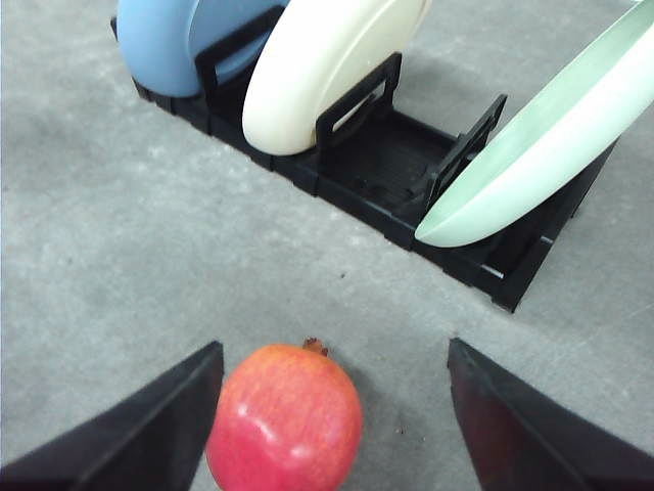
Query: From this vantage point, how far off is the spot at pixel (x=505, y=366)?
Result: The depth is 11.7 inches.
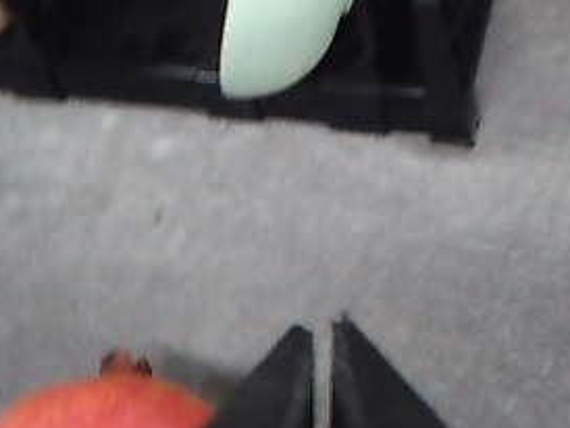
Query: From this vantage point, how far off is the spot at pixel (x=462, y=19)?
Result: The depth is 12.3 inches.
